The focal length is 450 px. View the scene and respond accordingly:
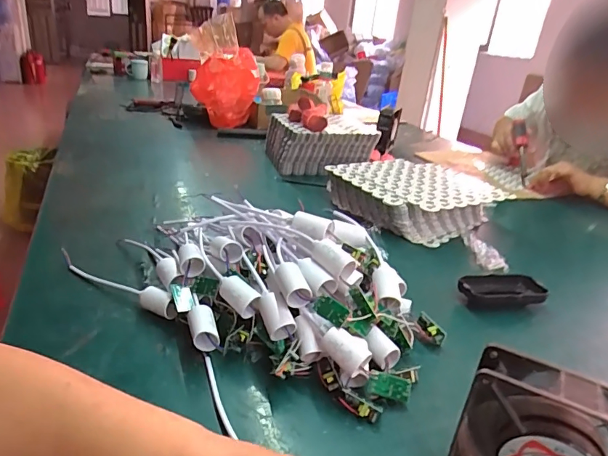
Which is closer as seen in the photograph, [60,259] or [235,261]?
[235,261]

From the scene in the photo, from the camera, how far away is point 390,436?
405 mm

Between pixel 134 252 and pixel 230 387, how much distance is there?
29.8 centimetres

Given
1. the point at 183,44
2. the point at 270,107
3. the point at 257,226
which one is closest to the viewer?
the point at 257,226

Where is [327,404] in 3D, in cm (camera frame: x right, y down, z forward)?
(2.2, 16.4, 42.5)

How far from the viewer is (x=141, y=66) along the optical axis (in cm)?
256.6

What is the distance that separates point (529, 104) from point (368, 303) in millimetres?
1119

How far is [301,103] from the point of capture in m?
1.112

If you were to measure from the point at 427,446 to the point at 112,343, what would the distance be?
1.069ft

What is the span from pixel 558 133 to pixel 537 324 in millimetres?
870

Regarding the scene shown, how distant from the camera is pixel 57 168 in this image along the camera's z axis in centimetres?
99.7

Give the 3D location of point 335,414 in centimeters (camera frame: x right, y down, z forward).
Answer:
(2.8, 17.1, 41.7)

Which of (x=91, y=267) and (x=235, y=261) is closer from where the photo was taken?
(x=235, y=261)

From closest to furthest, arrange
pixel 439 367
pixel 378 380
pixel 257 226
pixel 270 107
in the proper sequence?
pixel 378 380 < pixel 439 367 < pixel 257 226 < pixel 270 107

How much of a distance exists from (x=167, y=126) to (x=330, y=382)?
1.249 metres

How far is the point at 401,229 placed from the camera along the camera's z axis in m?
0.800

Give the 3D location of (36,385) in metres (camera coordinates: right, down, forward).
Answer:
(-0.175, 0.103, 0.281)

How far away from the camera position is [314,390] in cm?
43.5

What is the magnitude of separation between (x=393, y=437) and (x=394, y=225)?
453 mm

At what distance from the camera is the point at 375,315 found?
18.60 inches

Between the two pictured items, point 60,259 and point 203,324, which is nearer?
point 203,324

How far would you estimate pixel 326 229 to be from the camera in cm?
53.0

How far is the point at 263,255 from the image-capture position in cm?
53.7
